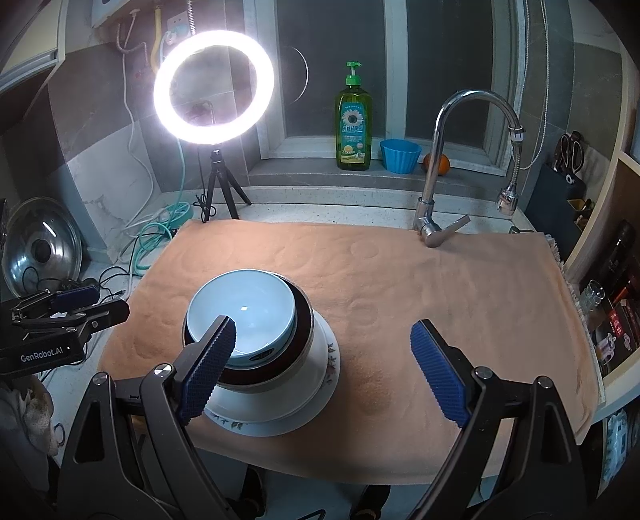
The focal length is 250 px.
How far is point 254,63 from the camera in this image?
381 millimetres

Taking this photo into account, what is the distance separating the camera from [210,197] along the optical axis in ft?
1.813

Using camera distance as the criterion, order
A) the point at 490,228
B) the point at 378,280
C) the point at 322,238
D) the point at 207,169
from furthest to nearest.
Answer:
the point at 207,169, the point at 490,228, the point at 322,238, the point at 378,280

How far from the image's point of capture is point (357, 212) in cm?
61.6

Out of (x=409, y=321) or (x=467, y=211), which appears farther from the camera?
(x=467, y=211)

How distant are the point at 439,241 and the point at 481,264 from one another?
9.8cm

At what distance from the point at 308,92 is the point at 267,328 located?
638 millimetres

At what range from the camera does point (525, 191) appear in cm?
51.3

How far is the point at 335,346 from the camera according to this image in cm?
29.6

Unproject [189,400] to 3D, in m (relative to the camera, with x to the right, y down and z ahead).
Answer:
(-0.044, 0.049, 0.063)

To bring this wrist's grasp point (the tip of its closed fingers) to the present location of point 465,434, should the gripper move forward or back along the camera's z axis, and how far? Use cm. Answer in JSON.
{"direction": "back", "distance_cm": 8.2}

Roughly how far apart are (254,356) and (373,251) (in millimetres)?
317

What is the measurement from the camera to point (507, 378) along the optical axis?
24.7 cm

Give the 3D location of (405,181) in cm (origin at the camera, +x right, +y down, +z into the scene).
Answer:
(21.3, -18.3, 58.4)

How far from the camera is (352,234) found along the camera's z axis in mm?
496

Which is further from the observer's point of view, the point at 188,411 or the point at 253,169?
the point at 253,169

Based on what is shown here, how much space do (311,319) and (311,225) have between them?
0.313 metres

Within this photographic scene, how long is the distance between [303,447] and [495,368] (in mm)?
282

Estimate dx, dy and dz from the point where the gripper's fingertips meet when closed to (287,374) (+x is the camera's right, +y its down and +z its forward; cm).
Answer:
(-3.2, 7.3, 7.4)

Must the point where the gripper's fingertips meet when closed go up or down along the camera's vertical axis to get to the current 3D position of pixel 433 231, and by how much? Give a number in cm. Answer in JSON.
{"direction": "up", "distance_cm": 7.7}

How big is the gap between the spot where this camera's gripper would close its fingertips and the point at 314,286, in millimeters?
268

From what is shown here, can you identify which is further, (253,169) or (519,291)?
(253,169)

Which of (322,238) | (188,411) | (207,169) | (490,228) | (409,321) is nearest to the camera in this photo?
(188,411)

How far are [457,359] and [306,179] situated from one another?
1.965ft

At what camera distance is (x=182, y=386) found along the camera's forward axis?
0.065 m

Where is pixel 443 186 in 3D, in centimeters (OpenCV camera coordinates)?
(31.6, -17.3, 57.0)

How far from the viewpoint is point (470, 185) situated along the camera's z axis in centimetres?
55.6
